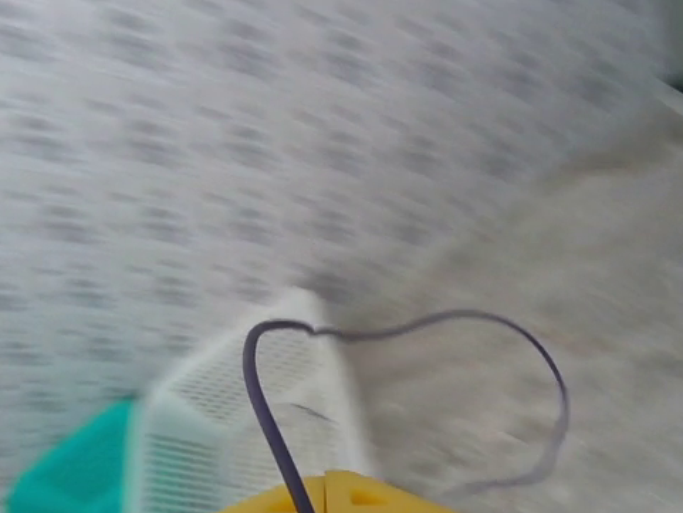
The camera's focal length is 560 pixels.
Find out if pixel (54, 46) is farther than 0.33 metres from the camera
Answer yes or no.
yes
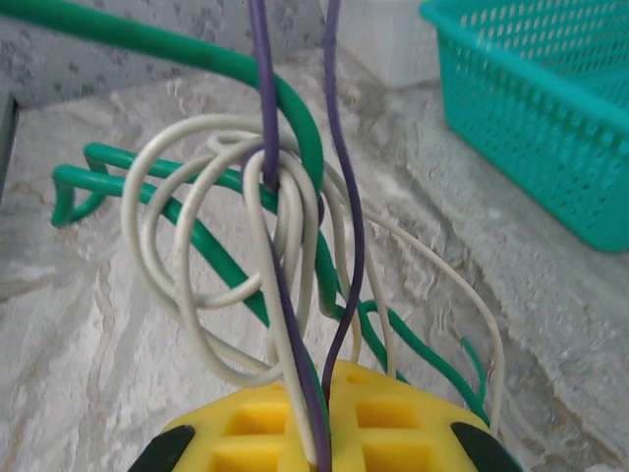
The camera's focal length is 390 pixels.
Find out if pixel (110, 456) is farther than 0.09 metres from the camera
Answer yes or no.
yes
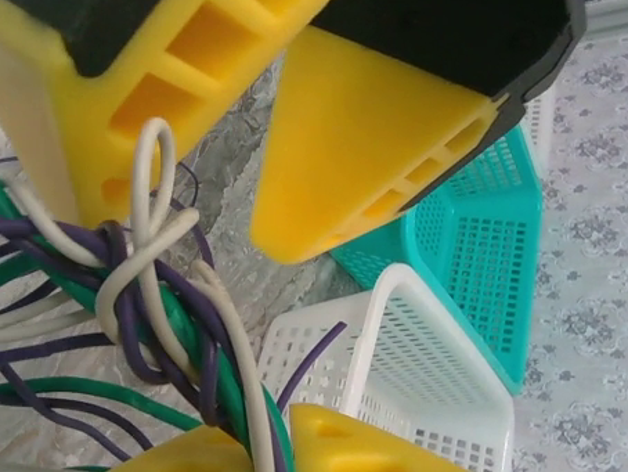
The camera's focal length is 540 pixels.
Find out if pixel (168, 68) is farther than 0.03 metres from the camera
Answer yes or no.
yes
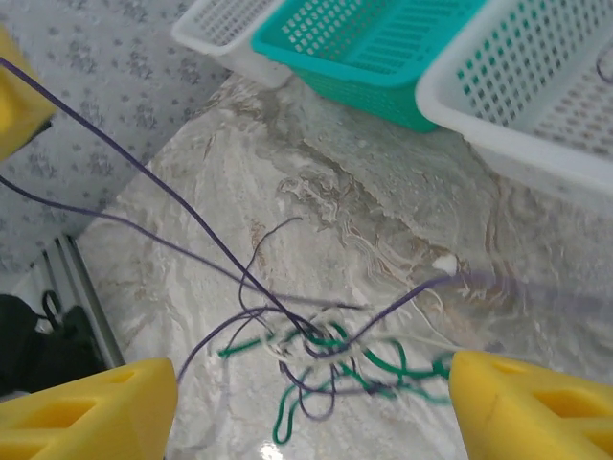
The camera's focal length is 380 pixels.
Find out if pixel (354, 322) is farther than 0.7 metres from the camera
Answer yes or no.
no
